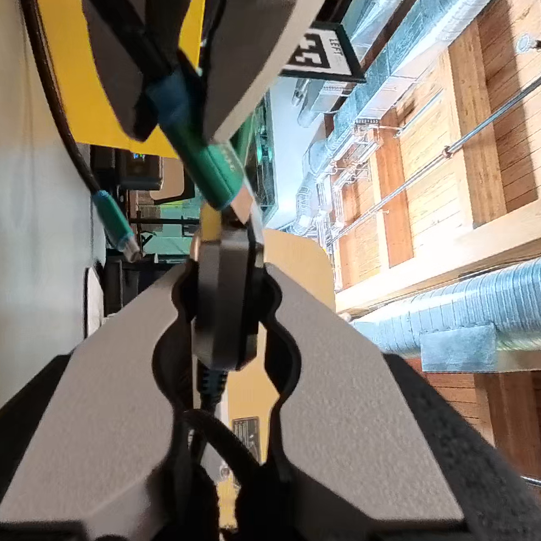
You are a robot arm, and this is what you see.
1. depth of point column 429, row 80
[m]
It's about 4.651m away.
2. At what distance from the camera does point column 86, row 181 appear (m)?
About 0.437m.
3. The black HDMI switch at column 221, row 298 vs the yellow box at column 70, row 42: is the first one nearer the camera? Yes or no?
Yes
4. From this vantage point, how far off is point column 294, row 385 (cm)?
Its depth is about 8.6cm.
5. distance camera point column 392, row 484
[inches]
Maybe 2.6in.
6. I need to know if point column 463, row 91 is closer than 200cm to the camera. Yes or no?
No
